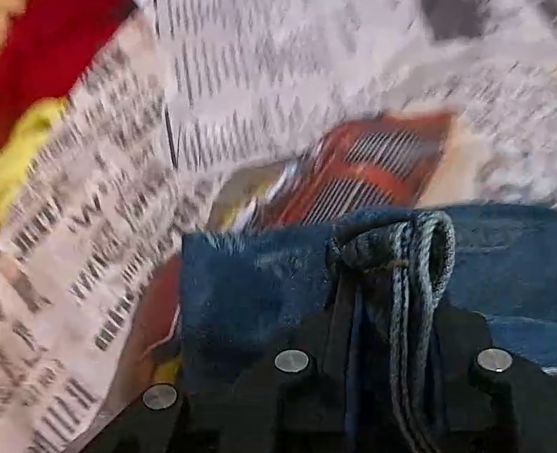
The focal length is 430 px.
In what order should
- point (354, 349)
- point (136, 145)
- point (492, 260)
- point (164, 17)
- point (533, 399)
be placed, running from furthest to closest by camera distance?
1. point (164, 17)
2. point (136, 145)
3. point (492, 260)
4. point (354, 349)
5. point (533, 399)

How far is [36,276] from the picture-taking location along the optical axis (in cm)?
17.0

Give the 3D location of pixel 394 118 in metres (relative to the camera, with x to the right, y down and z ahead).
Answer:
(0.054, -0.051, 0.193)

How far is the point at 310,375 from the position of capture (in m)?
0.078

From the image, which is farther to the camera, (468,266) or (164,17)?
(164,17)

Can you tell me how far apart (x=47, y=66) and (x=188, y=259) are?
0.679ft

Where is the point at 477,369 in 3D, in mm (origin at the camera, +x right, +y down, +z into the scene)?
(36, 29, 73)

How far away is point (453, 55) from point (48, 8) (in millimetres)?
287

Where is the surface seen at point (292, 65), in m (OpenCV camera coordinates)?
(0.005, -0.090, 0.233)

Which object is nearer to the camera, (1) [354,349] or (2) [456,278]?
(1) [354,349]

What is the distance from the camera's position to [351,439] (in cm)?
6.9

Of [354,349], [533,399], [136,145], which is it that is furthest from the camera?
[136,145]

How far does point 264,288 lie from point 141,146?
0.098 m

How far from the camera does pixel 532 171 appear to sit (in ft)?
0.568

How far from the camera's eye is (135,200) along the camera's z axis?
0.633 ft

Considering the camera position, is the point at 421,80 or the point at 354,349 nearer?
the point at 354,349

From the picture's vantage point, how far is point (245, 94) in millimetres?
222

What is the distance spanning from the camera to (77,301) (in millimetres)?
175

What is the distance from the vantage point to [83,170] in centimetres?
19.3

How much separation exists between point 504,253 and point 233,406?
0.126m

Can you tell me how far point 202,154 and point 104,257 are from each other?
6.9 cm

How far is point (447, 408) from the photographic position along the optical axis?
0.070 metres

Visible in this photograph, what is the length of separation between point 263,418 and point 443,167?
0.142 meters
